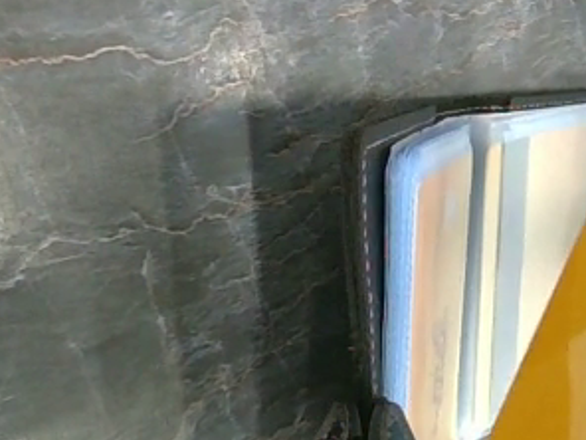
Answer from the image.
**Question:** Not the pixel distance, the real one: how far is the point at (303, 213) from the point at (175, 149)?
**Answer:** approximately 1.4 inches

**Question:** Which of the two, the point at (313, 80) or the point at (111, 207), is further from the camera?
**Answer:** the point at (313, 80)

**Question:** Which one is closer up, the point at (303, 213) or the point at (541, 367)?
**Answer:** the point at (541, 367)

